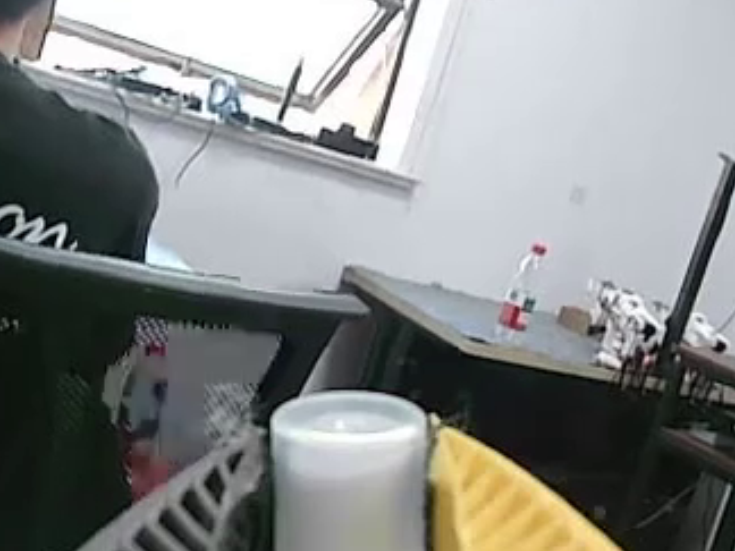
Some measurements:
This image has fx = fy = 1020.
The camera is separated from the point at [21, 438] by 61 centimetres.
The vector from the point at [416, 164] to the point at [21, 438] has a length of 203 centimetres.
The z-distance from the camera to the point at [73, 51] is 229 centimetres.
From the viewpoint of this photo, the point at [259, 125] is 239 centimetres away.
The camera sees the point at [683, 155] at a depth of 293 centimetres.
Judging by eye, the point at [513, 388] is 247 centimetres from the camera.
Seen from the camera, the point at [622, 436] lies at a depth of 259 centimetres.
The point at [416, 164] appears at a camera distance of 257 centimetres.
